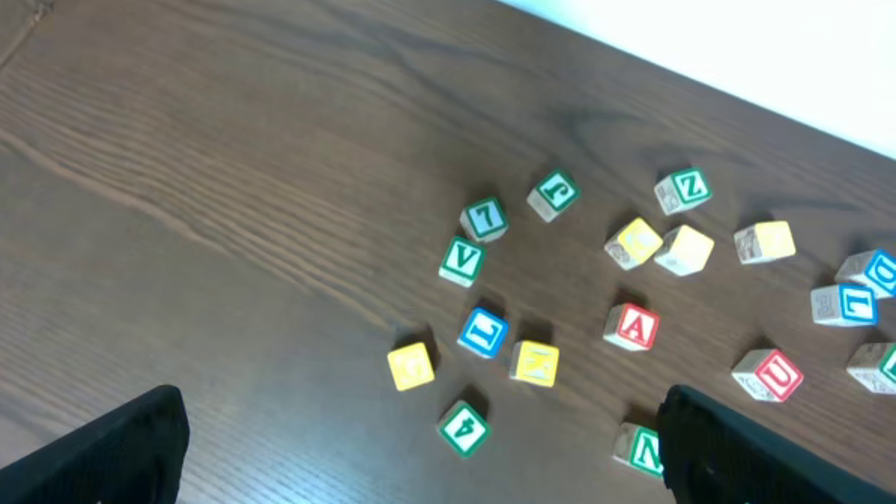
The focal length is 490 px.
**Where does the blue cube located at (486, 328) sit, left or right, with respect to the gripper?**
right

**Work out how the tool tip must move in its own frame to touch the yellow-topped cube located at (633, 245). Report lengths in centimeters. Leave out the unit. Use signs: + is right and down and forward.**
(18.1, 11.2, 29.6)

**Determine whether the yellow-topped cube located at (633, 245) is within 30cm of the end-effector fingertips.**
Nope

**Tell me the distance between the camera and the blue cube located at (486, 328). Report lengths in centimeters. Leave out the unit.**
38.9

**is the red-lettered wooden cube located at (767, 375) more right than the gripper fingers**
Yep

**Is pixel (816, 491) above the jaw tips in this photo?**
Nope

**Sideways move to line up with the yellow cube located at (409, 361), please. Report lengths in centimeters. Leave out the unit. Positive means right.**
-0.7

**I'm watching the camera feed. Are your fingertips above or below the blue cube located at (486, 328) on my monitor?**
Below

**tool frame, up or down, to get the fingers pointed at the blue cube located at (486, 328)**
down

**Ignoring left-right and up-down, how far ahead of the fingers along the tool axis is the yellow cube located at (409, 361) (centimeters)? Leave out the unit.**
23.0

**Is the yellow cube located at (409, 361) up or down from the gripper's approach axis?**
down

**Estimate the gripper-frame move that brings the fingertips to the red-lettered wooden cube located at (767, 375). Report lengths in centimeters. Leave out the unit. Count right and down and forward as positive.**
(27.9, 19.4, 22.9)

